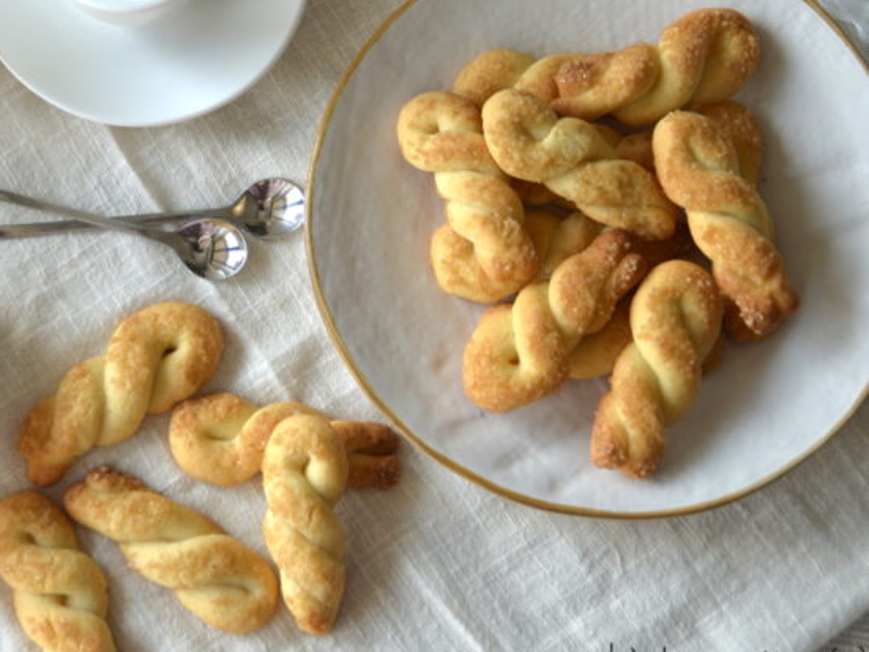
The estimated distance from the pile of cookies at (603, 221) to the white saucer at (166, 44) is 160 millimeters.
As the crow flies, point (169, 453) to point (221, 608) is 57 millimeters.
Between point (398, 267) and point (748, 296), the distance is 116 millimeters.
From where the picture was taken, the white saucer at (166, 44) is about 596 millimeters away.
